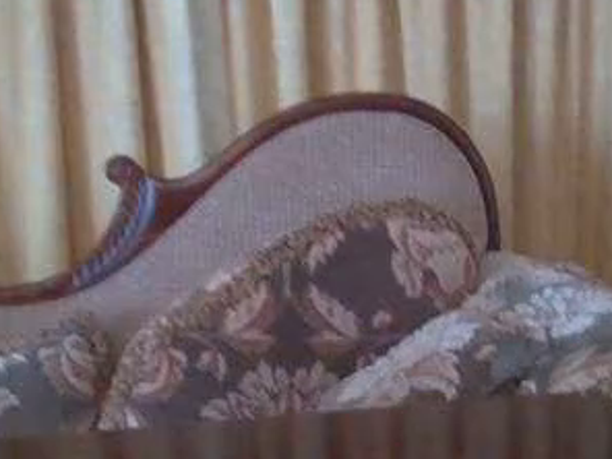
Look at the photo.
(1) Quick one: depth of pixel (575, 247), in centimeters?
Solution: Looks like 242.8 cm.
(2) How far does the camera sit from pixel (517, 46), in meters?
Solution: The camera is 2.326 m from pixel (517, 46).
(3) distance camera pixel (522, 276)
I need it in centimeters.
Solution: It's 151.5 cm away.
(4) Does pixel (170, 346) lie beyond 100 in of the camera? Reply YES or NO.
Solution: NO
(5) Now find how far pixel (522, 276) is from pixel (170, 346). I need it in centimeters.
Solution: It's about 67.2 cm.
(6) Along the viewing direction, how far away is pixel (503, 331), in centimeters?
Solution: Close to 123.4 cm.
